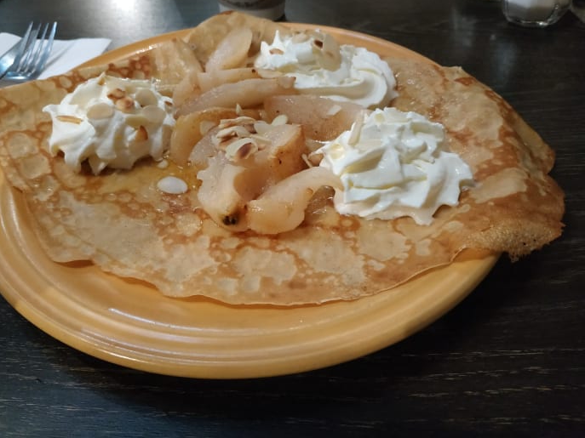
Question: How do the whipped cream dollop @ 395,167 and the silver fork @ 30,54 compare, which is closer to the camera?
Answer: The nearer one is the whipped cream dollop.

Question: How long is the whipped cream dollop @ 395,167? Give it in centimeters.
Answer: 7.4 cm end to end.

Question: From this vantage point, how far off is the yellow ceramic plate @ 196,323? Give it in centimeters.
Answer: Close to 30.0 cm.

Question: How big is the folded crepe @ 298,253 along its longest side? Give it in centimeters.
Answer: Estimated 27.3 cm.

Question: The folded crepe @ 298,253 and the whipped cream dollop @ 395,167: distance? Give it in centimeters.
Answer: roughly 6.4 cm

